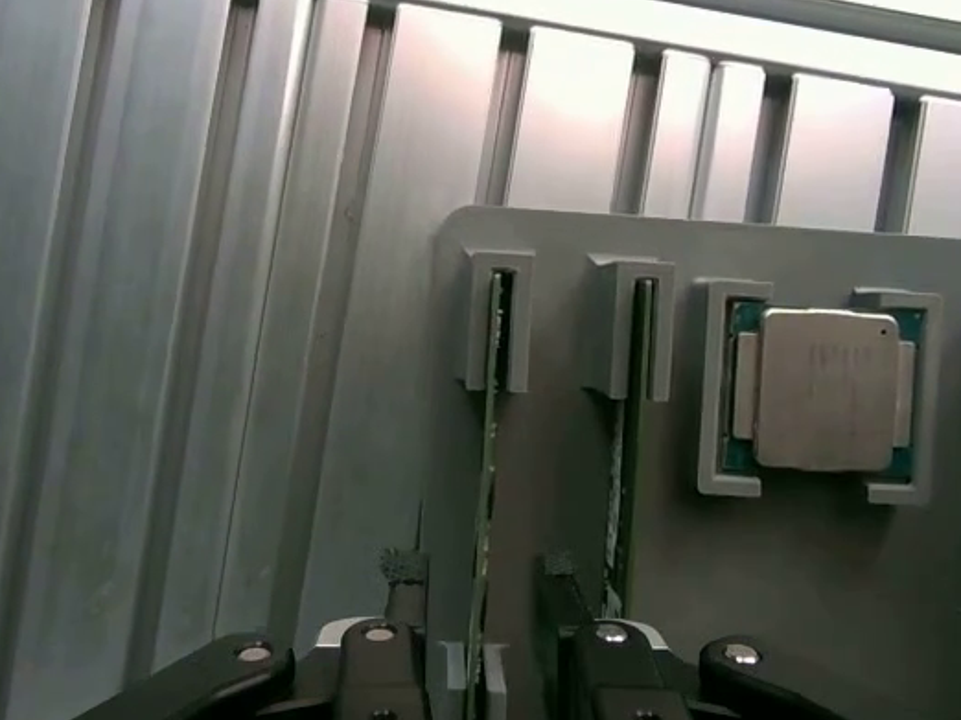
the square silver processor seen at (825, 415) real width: 1.5 inches
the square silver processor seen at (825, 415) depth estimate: 7.6 inches
